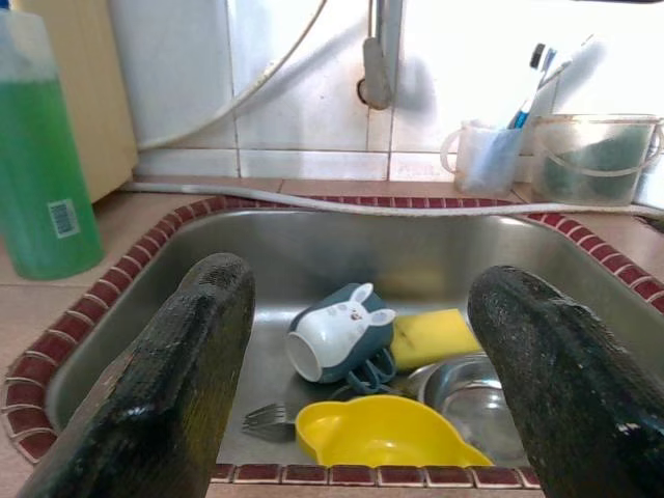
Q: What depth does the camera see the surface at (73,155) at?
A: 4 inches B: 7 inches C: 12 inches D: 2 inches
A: C
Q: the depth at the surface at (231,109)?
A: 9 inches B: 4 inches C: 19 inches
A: C
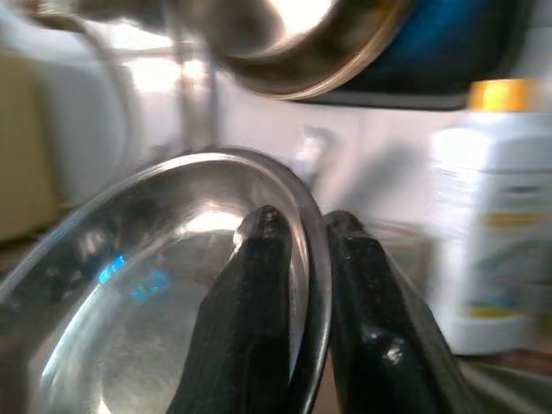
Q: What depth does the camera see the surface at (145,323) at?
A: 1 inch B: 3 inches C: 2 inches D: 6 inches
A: D
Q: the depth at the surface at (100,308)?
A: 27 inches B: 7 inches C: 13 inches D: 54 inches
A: B
